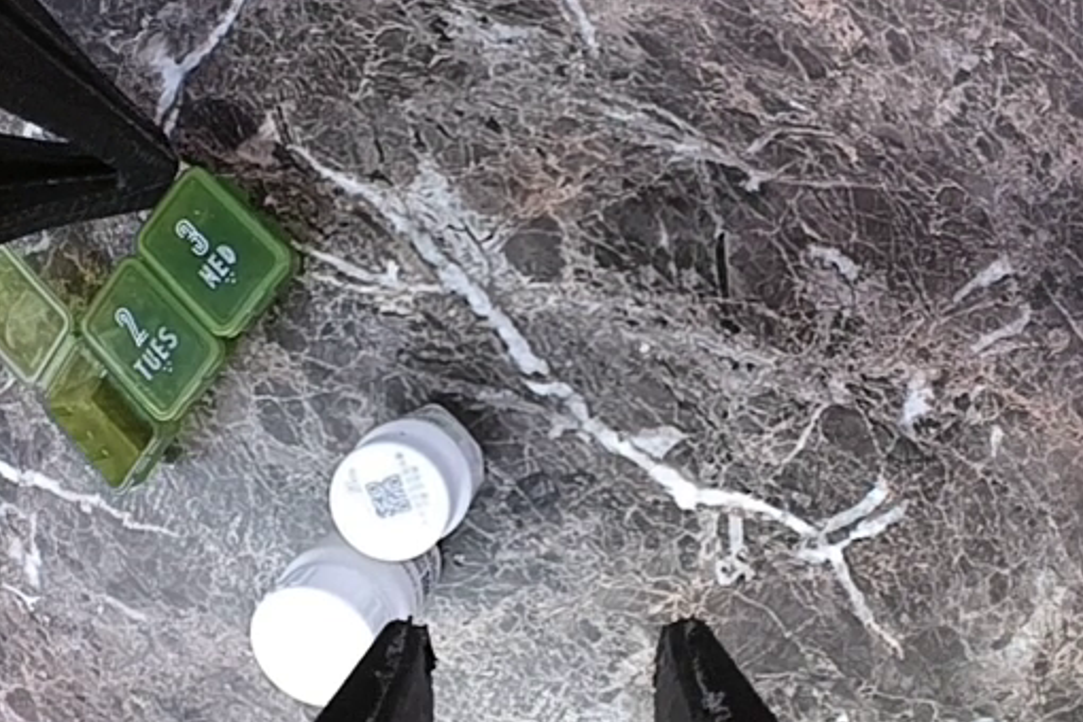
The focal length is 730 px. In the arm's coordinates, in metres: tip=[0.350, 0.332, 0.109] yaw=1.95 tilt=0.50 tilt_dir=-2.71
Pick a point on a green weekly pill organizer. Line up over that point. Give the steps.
Green weekly pill organizer: pixel (119, 376)
Where the gripper would land: (556, 498)
Offset right in the image ≈ -0.114 m
Offset up in the image ≈ 0.032 m
Image right, in the arm's axes = (cos(yaw), sin(yaw)) = (cos(1.95), sin(1.95)) = (-0.370, 0.929)
Image up, in the arm's axes = (-sin(yaw), cos(yaw)) = (-0.929, -0.370)
Move = offset right × image right + offset up × image up = -0.114 × (-0.370, 0.929) + 0.032 × (-0.929, -0.370) = (0.012, -0.118) m
Goal = tip + move = (0.350, 0.332) + (0.012, -0.118) = (0.362, 0.214) m
Length of the move = √(0.012² + (-0.118)²) = 0.119 m
Lined up to begin with (within 0.02 m)? 0.119 ≥ 0.02, so no
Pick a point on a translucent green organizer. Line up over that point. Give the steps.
Translucent green organizer: pixel (204, 241)
Where the gripper would land: (556, 498)
Offset right in the image ≈ -0.087 m
Offset up in the image ≈ 0.067 m
Image right, in the arm's axes = (cos(yaw), sin(yaw)) = (cos(1.95), sin(1.95)) = (-0.370, 0.929)
Image up, in the arm's axes = (-sin(yaw), cos(yaw)) = (-0.929, -0.370)
Move = offset right × image right + offset up × image up = -0.087 × (-0.370, 0.929) + 0.067 × (-0.929, -0.370) = (-0.030, -0.106) m
Goal = tip + move = (0.350, 0.332) + (-0.030, -0.106) = (0.320, 0.226) m
Length of the move = √((-0.030)² + (-0.106)²) = 0.110 m
Lined up to begin with (within 0.02 m)? 0.110 ≥ 0.02, so no
